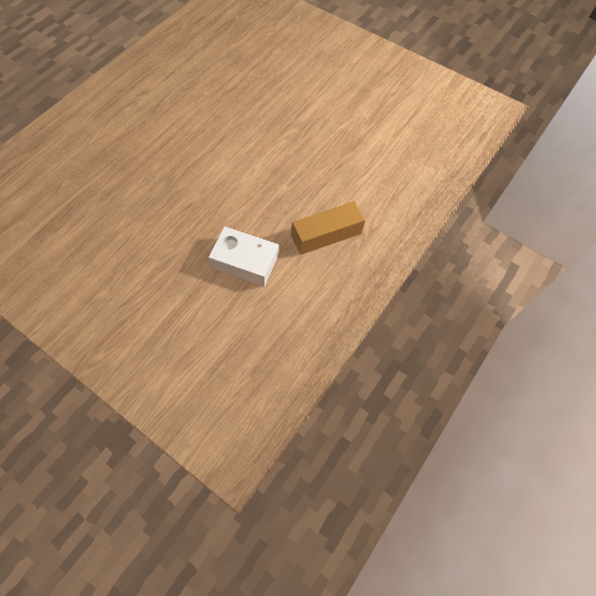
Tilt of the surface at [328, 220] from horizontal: 0 deg
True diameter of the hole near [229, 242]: 26 mm
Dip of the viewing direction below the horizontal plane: 64 deg
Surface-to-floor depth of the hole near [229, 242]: 12 mm
